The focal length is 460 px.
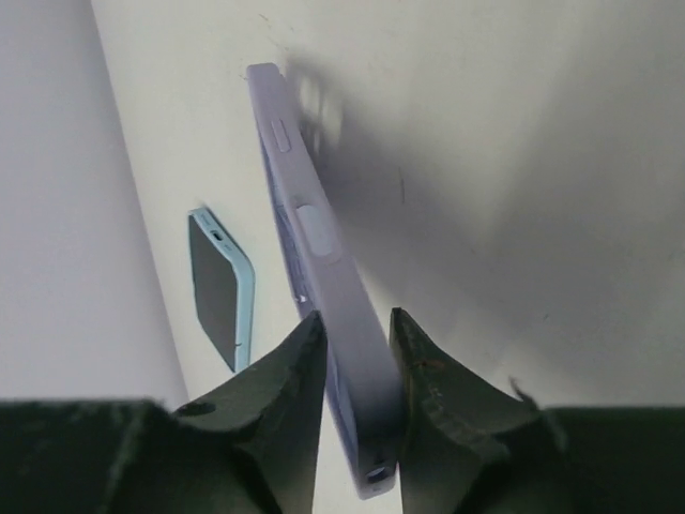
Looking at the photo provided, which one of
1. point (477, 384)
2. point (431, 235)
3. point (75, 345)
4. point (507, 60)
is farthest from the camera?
point (75, 345)

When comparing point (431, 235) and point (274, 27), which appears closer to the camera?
point (431, 235)

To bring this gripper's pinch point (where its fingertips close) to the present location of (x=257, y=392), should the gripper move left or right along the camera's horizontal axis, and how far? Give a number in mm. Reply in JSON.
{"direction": "left", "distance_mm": 21}

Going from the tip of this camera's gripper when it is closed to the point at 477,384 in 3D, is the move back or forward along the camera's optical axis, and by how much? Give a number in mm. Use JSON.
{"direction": "back", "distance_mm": 64}

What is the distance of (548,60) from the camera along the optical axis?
10.7cm

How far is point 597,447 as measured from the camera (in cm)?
3.1

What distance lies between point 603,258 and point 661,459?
95mm

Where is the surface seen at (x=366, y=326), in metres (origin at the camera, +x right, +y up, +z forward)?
(0.006, -0.017, 0.114)

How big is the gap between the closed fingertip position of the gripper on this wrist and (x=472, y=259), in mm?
41

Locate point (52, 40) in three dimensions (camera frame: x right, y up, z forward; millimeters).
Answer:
(-250, 187, 411)

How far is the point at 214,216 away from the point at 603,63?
0.28 meters

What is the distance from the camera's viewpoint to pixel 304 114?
19.6cm

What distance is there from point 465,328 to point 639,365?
0.195 ft

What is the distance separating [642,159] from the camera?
0.10 metres

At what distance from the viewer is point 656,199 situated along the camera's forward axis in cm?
9.8

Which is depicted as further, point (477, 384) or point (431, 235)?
point (431, 235)

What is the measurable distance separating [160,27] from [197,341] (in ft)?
1.19

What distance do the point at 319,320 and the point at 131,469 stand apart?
93mm

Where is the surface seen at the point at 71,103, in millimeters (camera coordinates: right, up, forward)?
(-253, 144, 444)

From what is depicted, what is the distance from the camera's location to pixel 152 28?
29.9 centimetres

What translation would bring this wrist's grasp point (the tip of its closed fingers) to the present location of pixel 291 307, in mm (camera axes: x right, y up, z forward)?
(-37, -12, 138)

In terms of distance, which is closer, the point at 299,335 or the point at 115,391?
the point at 299,335

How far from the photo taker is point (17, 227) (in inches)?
18.75

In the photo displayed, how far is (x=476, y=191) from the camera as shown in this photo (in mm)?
138

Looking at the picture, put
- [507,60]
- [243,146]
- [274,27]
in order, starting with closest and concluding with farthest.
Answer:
1. [507,60]
2. [274,27]
3. [243,146]

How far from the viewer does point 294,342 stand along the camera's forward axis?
0.11 meters
